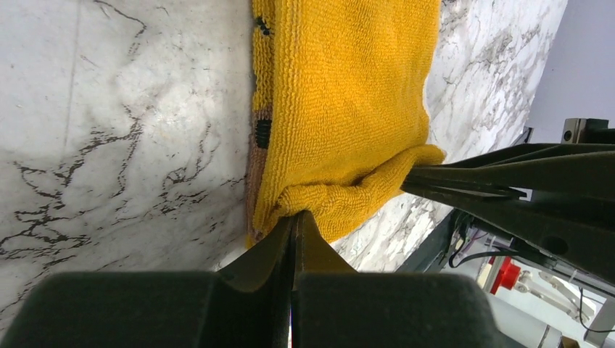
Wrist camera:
Q: Does pixel 132,177 appear deeper in the image than pixel 534,86? Write 1 for yes and 0 for no.
A: 0
Q: What distance is there between pixel 534,86 and pixel 248,218? Report lengths in centimetres.
A: 64.5 cm
Q: Can you see whether pixel 248,218 or pixel 197,56 is farther from the camera?
A: pixel 248,218
Q: From this vantage point, how far off is pixel 359,75? Report lengths in centimetres.
A: 14.0 cm
